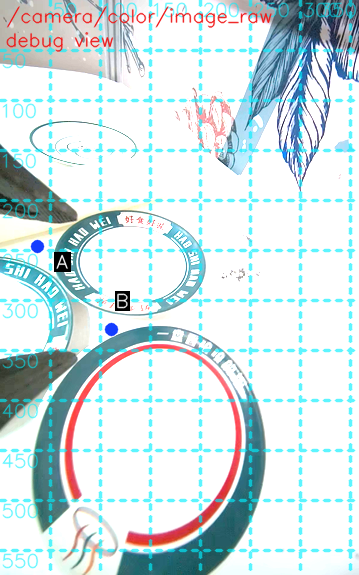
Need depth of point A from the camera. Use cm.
roughly 25.7 cm
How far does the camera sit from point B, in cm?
roughly 22.3 cm
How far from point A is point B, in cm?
roughly 14.5 cm
